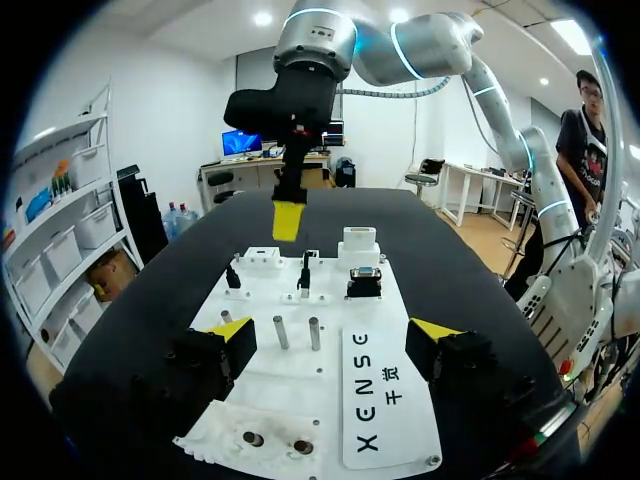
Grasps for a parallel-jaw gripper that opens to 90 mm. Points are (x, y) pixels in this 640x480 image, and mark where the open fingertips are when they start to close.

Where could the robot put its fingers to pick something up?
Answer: [[216, 288], [254, 285]]

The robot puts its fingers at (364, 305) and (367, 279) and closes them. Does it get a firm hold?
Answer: Yes

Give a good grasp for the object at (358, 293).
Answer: [[346, 283], [383, 298]]

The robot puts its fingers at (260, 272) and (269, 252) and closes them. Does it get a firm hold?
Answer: Yes

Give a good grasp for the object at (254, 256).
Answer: [[239, 268], [281, 253]]

